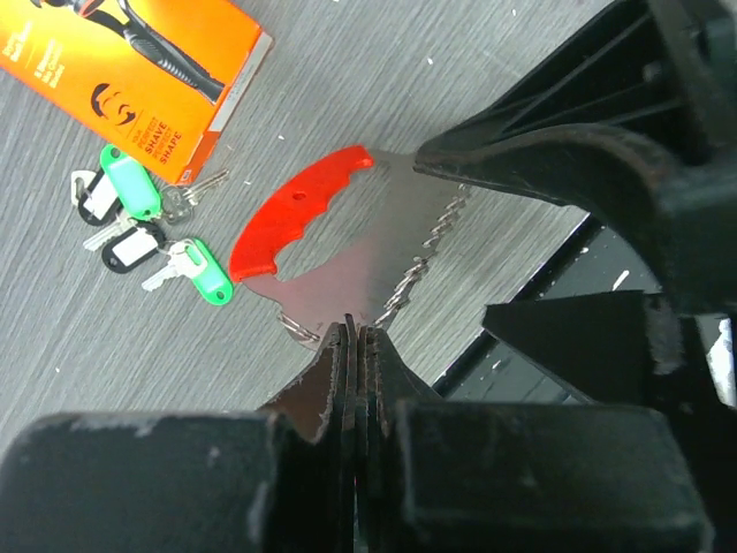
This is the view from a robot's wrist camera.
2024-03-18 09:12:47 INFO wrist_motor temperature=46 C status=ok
How far is it from the orange razor box seen at (136, 67) over to point (472, 66)? Answer: 18.1 centimetres
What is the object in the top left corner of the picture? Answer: It's an orange box with a picture of a shaver on it.
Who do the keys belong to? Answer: I can't tell from the photo who owns the keys.
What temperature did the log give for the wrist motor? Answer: 46 °C
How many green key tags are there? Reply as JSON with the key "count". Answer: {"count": 2}
